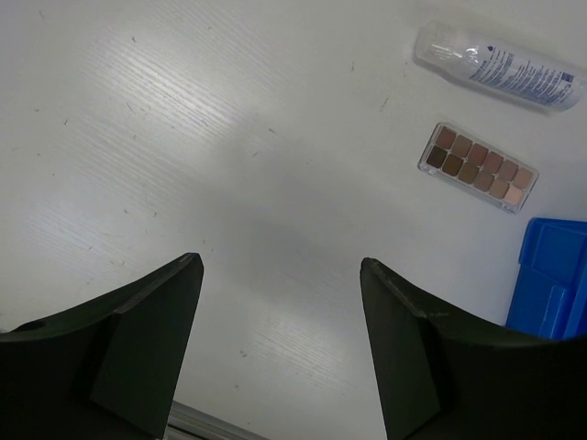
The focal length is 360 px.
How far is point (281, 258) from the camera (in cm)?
36.6
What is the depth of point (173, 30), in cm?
30.5
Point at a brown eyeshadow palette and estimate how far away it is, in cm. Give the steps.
Location: (455, 156)
Edges: (467, 191), (490, 145)
Size in pixels = √((490 - 467)² + (191 - 145)²) = 51 px
Real size ≈ 5.2 cm
Depth = focal length × real size / size in pixels = 360 × 5.2 / 51 = 36.7 cm
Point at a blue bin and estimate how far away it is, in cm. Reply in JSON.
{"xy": [547, 309], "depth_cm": 37.1}
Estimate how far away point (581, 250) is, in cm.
34.6
